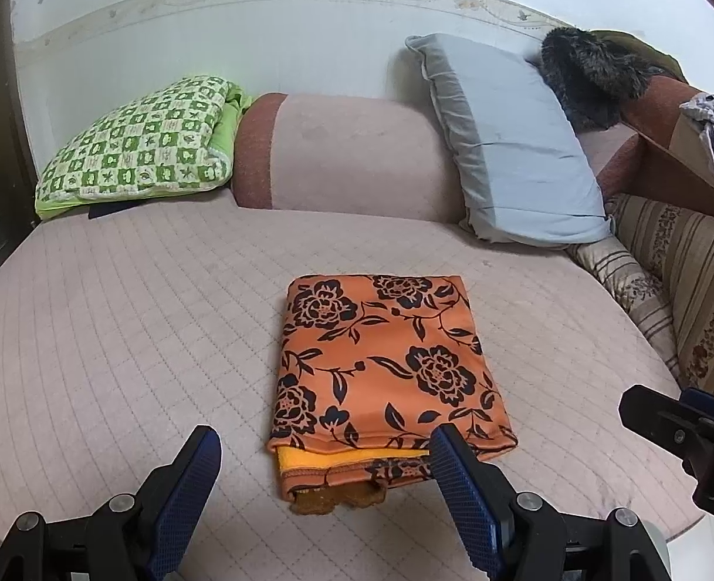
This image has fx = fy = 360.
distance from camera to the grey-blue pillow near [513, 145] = 26.1 in
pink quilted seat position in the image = [114, 345]
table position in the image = not found
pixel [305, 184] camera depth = 29.4 in
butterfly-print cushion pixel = butterfly-print cushion not found
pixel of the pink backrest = [349, 151]
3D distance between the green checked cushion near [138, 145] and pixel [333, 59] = 22.1 in
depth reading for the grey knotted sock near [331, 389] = not visible
